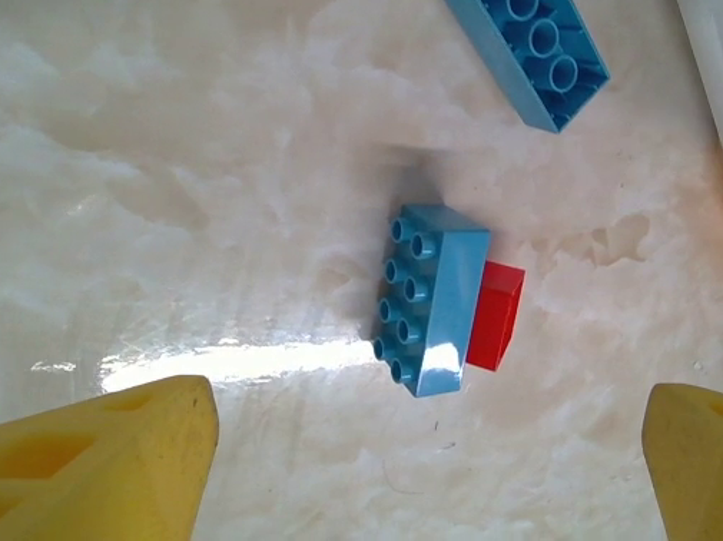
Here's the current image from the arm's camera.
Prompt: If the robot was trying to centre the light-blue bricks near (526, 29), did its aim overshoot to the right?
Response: no

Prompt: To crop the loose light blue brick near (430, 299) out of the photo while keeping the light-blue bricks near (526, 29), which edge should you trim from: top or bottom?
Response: bottom

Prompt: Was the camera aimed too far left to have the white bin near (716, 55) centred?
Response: yes

